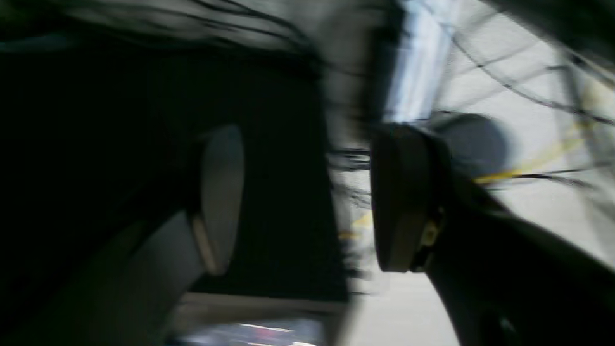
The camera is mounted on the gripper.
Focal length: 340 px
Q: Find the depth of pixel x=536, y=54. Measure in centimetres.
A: The camera is 61.4 cm from pixel x=536, y=54.
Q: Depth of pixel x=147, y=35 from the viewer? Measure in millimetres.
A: 582 mm, roughly.
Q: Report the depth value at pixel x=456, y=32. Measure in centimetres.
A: 58.9 cm or so.
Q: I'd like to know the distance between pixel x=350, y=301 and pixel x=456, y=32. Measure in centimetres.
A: Roughly 53.5 cm.
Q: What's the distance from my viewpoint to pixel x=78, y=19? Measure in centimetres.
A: The depth is 56.7 cm.
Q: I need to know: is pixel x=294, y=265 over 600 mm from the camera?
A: no
